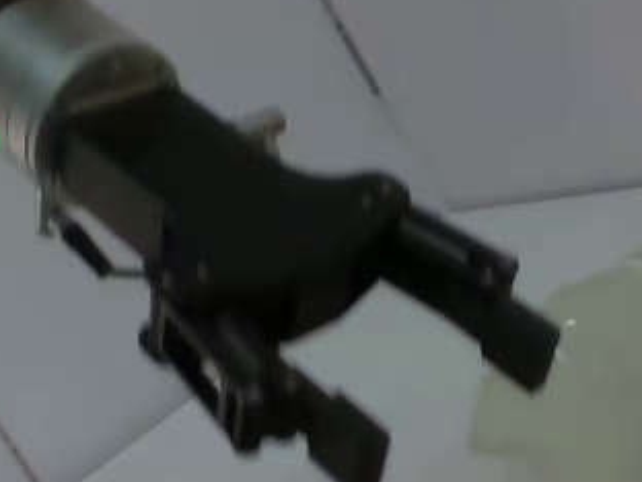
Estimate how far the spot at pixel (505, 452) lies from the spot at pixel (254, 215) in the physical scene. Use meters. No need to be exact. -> Best guess: 0.21m.
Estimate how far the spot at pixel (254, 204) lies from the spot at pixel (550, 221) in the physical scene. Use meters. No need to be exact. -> Best guess: 0.57m.
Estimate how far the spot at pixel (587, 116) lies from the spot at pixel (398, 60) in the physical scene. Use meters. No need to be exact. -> Best guess: 0.19m.
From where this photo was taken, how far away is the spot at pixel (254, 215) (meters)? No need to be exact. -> 0.35m.
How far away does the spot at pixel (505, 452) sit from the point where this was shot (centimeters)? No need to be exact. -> Approximately 52cm.
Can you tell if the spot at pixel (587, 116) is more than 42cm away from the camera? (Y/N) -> Y
